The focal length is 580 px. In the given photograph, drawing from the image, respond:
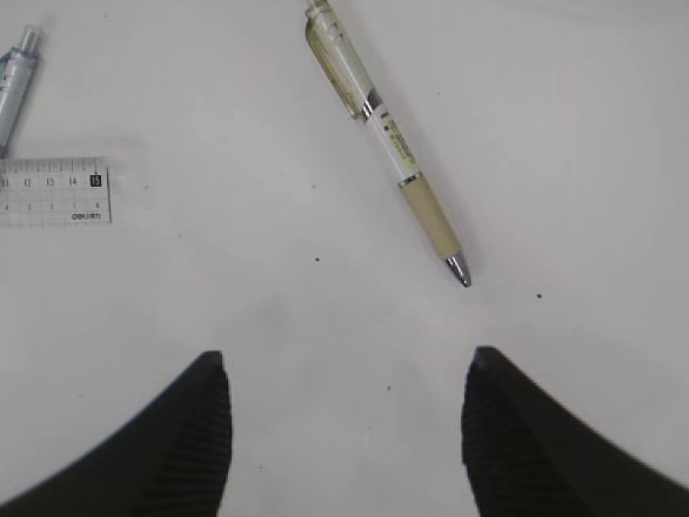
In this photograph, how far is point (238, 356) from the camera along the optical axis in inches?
10.60

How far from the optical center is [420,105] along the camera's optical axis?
0.826ft

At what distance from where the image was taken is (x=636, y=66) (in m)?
0.25

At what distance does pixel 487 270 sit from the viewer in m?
0.26

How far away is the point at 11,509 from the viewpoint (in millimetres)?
69

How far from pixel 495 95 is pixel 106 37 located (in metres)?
0.17

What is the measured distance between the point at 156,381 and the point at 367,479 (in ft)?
0.36

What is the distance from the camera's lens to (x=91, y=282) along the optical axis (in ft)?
0.88

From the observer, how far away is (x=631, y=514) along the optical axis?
65 millimetres

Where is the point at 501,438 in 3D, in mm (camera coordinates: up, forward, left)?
(-30, 96, -26)

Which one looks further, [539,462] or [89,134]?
[89,134]

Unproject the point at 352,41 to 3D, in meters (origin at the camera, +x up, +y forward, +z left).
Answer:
(0.094, 0.249, -0.003)

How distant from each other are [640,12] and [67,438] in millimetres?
321

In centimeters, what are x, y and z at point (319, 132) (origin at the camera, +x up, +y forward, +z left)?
(5.6, 25.4, 1.1)

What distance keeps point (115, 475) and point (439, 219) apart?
191 mm

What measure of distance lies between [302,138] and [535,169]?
104 millimetres

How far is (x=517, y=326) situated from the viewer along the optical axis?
10.32 inches

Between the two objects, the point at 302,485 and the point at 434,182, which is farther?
the point at 302,485

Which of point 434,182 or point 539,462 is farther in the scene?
point 434,182

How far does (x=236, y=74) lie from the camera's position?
0.829ft

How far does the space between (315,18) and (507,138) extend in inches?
3.81

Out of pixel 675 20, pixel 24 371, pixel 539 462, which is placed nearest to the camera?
pixel 539 462

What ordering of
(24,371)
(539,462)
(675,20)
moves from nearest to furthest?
1. (539,462)
2. (675,20)
3. (24,371)
